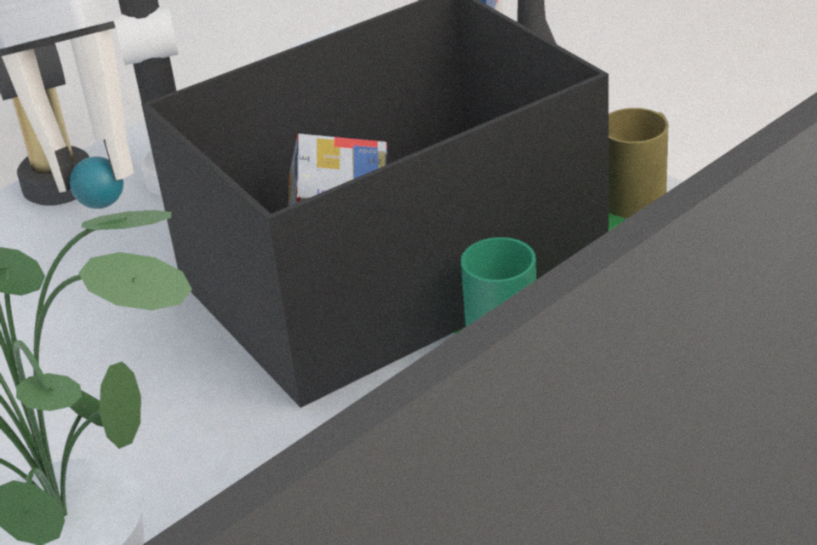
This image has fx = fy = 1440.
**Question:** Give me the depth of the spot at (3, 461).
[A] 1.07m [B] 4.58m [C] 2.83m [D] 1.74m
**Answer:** A

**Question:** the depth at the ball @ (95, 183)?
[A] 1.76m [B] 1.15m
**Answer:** B

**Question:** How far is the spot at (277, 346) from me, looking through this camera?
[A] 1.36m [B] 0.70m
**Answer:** A

